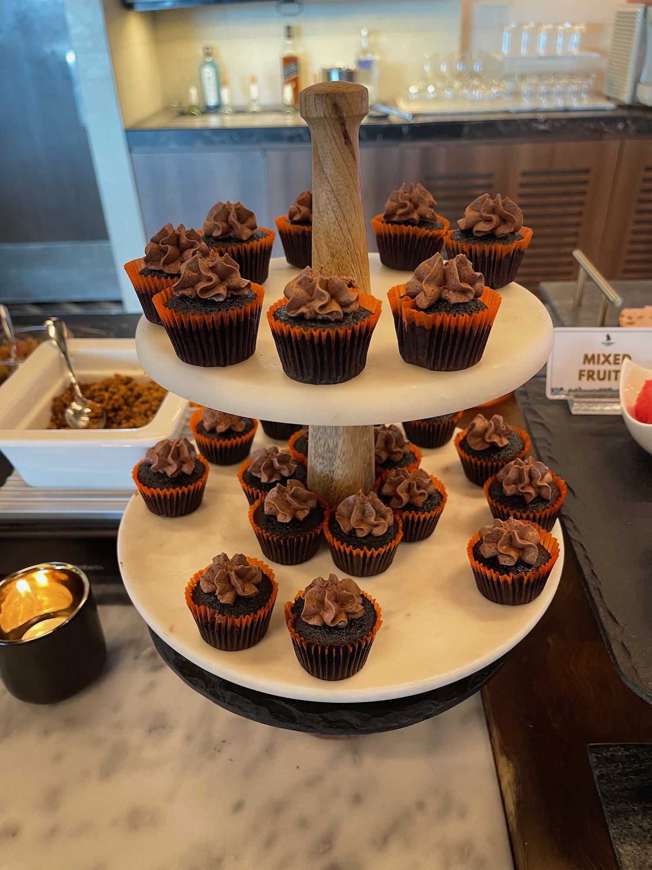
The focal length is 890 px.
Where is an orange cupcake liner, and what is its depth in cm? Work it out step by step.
Location: (324, 346)
Endpoints: (278, 354), (370, 338)
Size in pixels = √((370 - 278)² + (354 - 338)²) = 93 px
Real size ≈ 4.5 cm
Distance = focal length · real size / size in pixels = 890 · 4.5 / 93 = 43.1 cm
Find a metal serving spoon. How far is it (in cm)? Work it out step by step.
Location: (78, 403)
Endpoints: (51, 317), (90, 428)
Size in pixels = √((90 - 51)² + (428 - 317)²) = 118 px
Real size ≈ 9.4 cm
Distance = focal length · real size / size in pixels = 890 · 9.4 / 118 = 70.9 cm
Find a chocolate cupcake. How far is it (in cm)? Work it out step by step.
Location: (322, 328)
Endpoints: (320, 383), (325, 276)
Size in pixels = √((325 - 320)² + (383 - 276)²) = 107 px
Real size ≈ 5.2 cm
Distance = focal length · real size / size in pixels = 890 · 5.2 / 107 = 43.3 cm
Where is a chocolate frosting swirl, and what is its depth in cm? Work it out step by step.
Location: (210, 278)
Endpoints: (173, 283), (250, 282)
Size in pixels = √((250 - 173)² + (283 - 282)²) = 77 px
Real size ≈ 3.9 cm
Distance = focal length · real size / size in pixels = 890 · 3.9 / 77 = 45.1 cm
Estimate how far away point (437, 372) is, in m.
0.440
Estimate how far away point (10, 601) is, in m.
0.587
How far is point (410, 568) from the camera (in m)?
0.533
